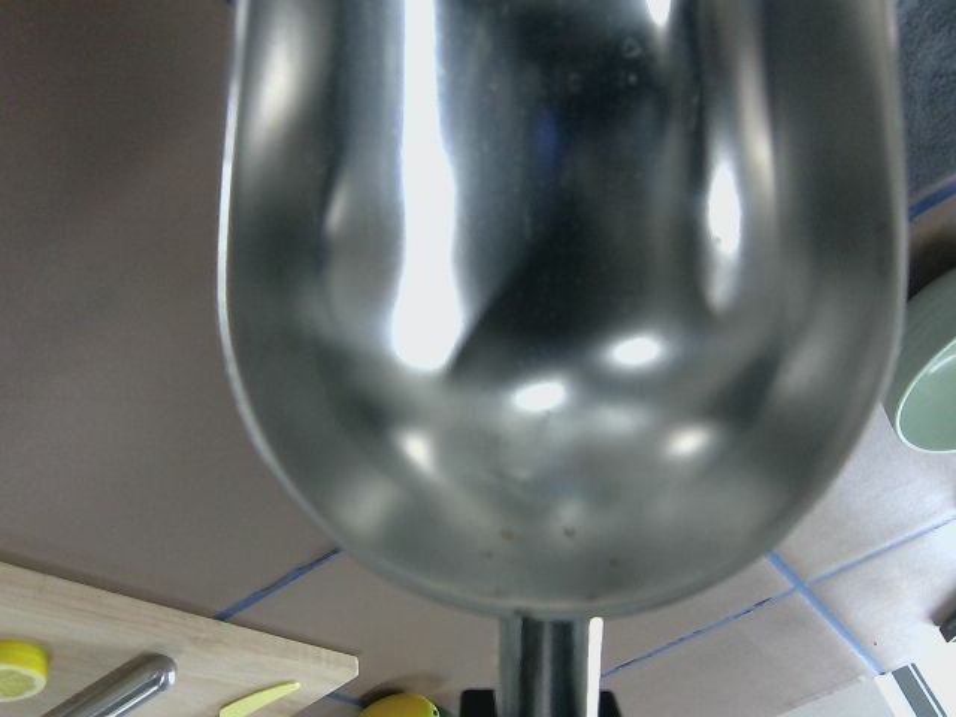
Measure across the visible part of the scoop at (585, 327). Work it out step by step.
Physical span ≈ 13.2 cm
Opposite edges: (223, 327), (898, 327)
Span in the image = 898 - 223 = 675 px
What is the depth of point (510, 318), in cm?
12.0
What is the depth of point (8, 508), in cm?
38.3
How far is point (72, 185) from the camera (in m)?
0.263
